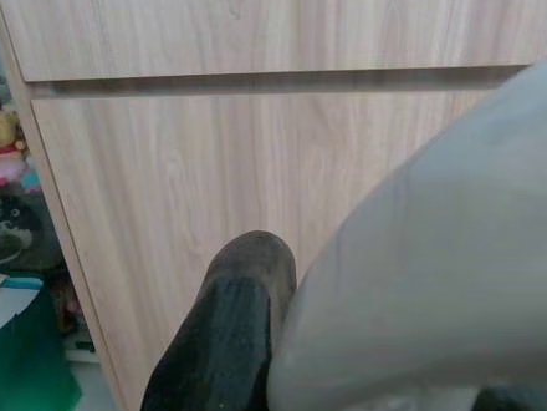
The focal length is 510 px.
- What's the camera depth reading for the surface at (122, 406)? Use millimetres.
- Looks like 799 mm.
- How far does the camera sit from the surface at (333, 30)? Use millimetres.
- About 479 mm from the camera.
- I'd like the distance from the camera to the surface at (90, 255). Use millimetres.
- 639 mm, roughly.
